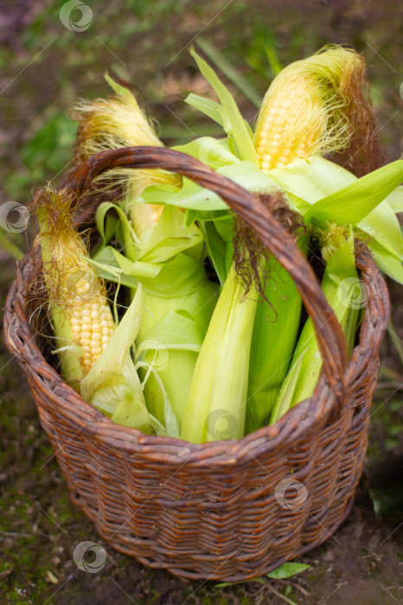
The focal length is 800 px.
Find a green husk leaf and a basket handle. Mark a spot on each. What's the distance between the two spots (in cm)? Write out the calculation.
Green husk leaf: pixel (307, 341), depth ≈ 59.9 cm
Basket handle: pixel (253, 219), depth ≈ 48.0 cm
Offset across the image ≈ 9.3 cm
Depth offset = 59.9 − 48.0 = 11.9 cm
Distance = √(offset across the image² + depth offset²) = √(9.3² + 11.9²) = 15.1 cm
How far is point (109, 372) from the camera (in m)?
0.578
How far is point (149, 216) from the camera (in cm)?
67.1
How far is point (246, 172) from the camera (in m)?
0.554
